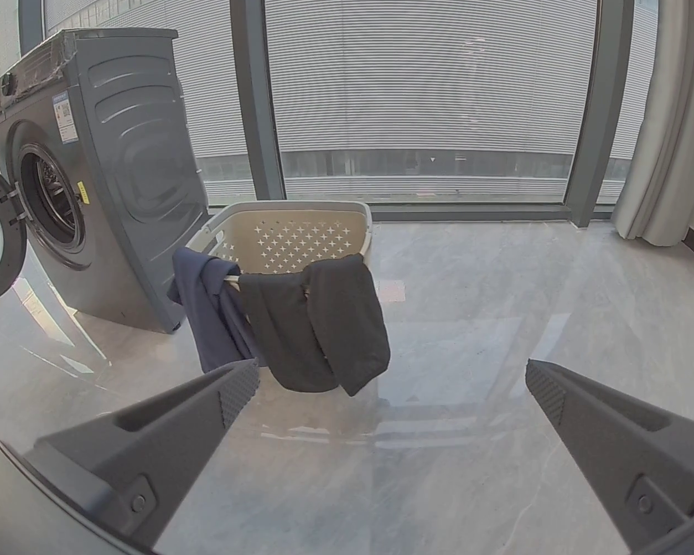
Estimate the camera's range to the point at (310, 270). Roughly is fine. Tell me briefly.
About 48 cm.

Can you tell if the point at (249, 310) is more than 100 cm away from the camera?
Nope

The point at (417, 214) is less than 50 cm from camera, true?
Nope

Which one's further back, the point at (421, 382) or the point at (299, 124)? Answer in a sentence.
The point at (299, 124) sits farther back.

